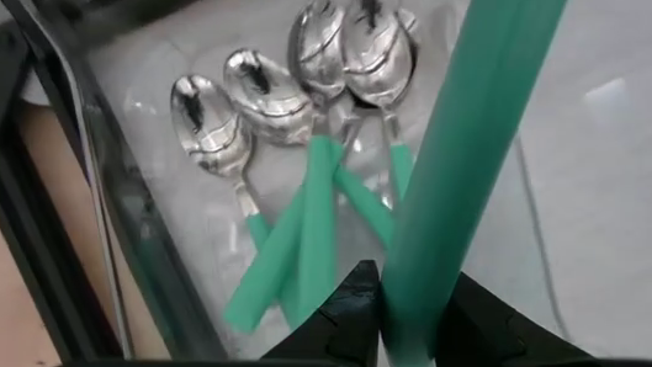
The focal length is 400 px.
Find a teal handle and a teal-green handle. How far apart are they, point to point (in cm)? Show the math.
Teal handle: pixel (365, 201), depth ~ 22.3 cm
Teal-green handle: pixel (316, 250), depth ~ 20.5 cm
Difference in the image plane ~ 3.6 cm
Depth difference = 22.3 - 20.5 = 1.8 cm
Total distance = sqrt(difference in the image plane**2 + depth difference**2) = sqrt(3.6**2 + 1.8**2) = 4.0 cm
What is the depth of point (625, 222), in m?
0.238
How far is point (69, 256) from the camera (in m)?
0.230
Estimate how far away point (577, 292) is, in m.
0.238
